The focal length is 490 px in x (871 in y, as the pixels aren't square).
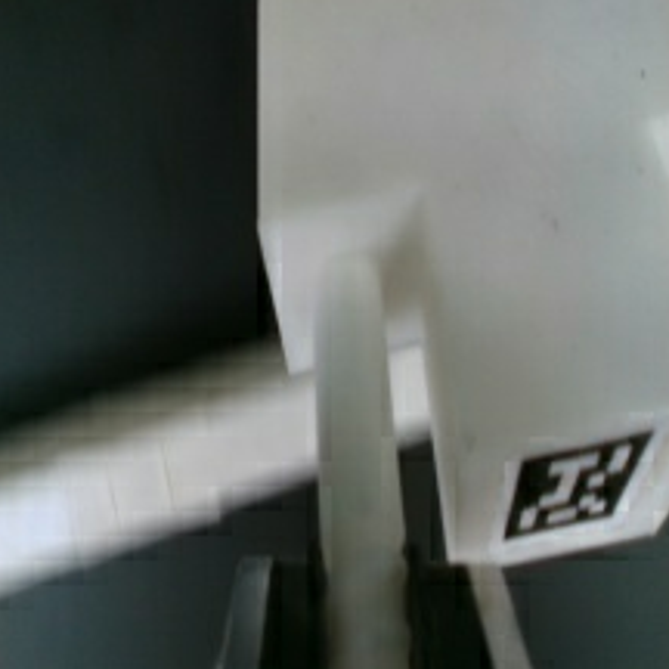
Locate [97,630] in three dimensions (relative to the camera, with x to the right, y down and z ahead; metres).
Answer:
(-0.101, 0.071, 0.211)

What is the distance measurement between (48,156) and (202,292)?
6.1 cm

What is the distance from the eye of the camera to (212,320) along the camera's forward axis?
191 mm

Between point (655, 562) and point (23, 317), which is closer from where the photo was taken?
point (23, 317)

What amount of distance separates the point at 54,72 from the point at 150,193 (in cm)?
3.9

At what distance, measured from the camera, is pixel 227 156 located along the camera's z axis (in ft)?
0.598

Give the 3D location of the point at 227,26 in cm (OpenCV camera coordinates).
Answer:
(-3.8, -6.2, 17.5)

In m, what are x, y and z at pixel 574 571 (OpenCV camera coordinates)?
(0.107, 0.059, 0.218)

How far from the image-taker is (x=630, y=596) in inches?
8.82

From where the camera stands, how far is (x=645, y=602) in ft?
0.737

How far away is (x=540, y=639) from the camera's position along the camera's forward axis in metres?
0.223

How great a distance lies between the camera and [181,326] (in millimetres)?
191

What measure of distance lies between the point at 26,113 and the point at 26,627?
0.121 meters

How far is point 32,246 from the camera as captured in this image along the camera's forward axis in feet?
0.603

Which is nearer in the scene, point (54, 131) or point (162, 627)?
point (54, 131)

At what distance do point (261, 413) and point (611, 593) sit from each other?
16.7cm

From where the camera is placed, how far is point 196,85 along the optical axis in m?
0.178

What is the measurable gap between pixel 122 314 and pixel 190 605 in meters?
0.076

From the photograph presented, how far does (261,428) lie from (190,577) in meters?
0.062

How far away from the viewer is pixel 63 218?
18.3 centimetres

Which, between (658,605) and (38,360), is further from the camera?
(658,605)
